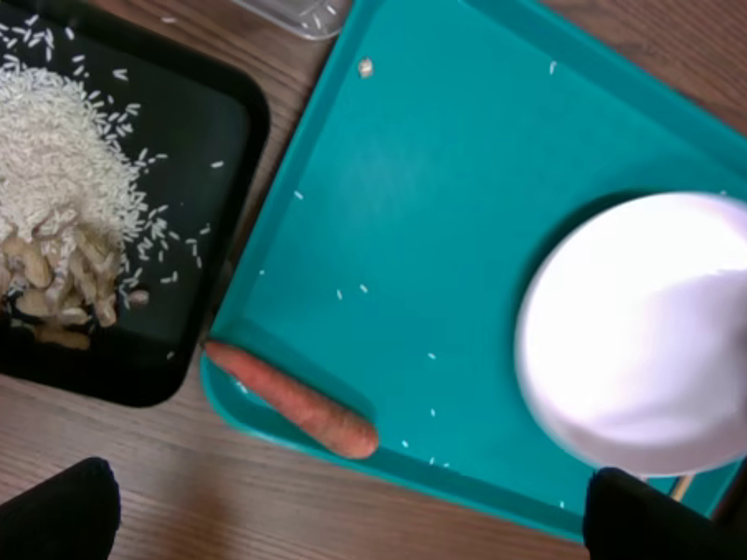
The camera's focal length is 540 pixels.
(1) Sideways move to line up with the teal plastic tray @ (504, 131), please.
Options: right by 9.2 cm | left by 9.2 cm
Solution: right by 9.2 cm
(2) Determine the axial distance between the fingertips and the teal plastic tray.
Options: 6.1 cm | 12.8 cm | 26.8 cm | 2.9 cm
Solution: 26.8 cm
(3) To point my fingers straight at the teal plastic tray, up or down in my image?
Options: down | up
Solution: up
